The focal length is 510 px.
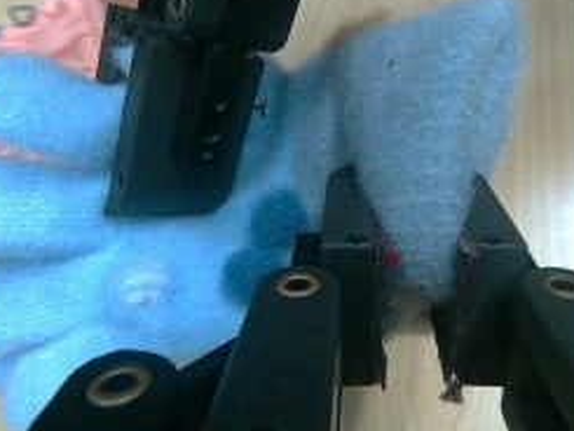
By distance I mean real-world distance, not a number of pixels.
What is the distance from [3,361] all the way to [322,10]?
207 millimetres

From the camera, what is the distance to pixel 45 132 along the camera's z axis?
0.337ft

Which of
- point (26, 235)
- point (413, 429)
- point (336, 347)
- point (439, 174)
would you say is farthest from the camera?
point (413, 429)

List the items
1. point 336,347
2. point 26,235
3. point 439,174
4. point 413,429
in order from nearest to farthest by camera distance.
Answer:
point 336,347 → point 439,174 → point 26,235 → point 413,429

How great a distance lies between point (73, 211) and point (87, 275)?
0.52 inches

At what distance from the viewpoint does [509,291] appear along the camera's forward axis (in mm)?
75

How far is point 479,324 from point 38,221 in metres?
0.09

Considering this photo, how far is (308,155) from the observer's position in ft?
0.41

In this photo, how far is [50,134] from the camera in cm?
10.3

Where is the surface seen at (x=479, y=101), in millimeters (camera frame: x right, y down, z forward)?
(35, -21, 89)

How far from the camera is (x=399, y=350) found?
0.585 ft

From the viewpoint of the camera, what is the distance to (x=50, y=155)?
0.11 m

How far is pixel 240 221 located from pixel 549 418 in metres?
0.08

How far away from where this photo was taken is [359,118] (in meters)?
0.10

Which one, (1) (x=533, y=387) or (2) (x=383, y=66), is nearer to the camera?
(1) (x=533, y=387)

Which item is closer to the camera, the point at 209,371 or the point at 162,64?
the point at 209,371

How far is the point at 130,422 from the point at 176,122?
2.40 inches

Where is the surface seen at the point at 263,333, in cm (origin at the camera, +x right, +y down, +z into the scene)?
(-0.3, 1.5, 6.4)

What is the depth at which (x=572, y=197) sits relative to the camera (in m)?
0.18

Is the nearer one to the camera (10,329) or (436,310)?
(436,310)

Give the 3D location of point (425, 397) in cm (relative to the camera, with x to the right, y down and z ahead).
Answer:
(4.7, 6.2, 17.1)

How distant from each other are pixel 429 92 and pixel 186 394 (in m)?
0.06

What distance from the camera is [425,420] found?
16.8 centimetres
